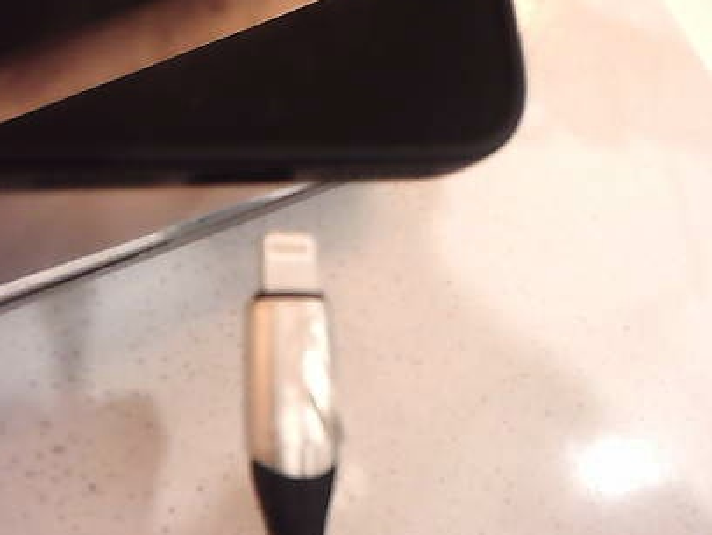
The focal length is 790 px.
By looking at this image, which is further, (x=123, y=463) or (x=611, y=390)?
(x=611, y=390)

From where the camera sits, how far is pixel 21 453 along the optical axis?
0.156 m

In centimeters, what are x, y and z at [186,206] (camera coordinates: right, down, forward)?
(-3.8, -1.4, 18.3)

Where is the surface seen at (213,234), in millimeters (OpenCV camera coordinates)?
(-35, -8, 199)

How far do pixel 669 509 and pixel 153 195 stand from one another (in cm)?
20.1

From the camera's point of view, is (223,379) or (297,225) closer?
(223,379)

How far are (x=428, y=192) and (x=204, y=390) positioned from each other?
0.114 m

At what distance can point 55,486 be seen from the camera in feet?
0.513

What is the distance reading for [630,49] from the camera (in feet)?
1.403

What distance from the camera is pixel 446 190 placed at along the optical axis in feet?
0.893

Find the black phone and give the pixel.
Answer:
(221,74)

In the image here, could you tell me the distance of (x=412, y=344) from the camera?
0.230m

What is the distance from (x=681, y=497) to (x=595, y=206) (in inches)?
4.73

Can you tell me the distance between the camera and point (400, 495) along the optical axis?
0.204 metres

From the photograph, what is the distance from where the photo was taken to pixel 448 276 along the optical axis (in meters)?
0.253

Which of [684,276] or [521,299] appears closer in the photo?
[521,299]

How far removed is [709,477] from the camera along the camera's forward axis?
291mm

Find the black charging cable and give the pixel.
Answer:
(295, 506)

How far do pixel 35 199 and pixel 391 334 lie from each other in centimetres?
10.3
